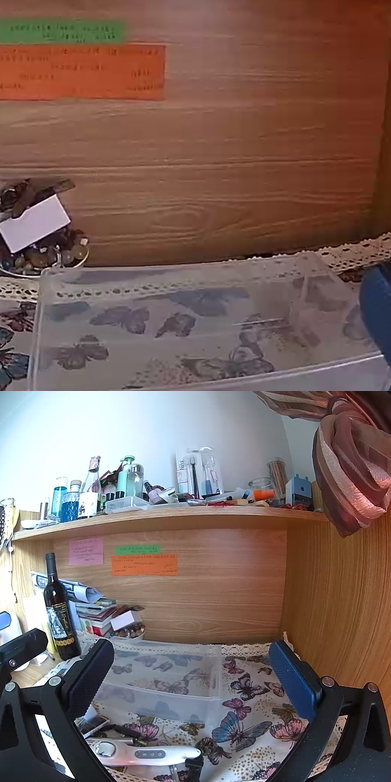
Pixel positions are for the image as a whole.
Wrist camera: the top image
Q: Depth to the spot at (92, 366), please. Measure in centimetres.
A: 37.1 centimetres
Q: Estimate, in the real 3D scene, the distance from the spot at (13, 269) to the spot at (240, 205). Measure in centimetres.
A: 29.2 centimetres
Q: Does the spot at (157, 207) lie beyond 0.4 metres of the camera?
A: yes
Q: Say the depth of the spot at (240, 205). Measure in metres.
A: 0.589 metres
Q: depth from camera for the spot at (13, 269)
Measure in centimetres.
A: 43.3 centimetres
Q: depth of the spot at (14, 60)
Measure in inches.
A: 17.9 inches
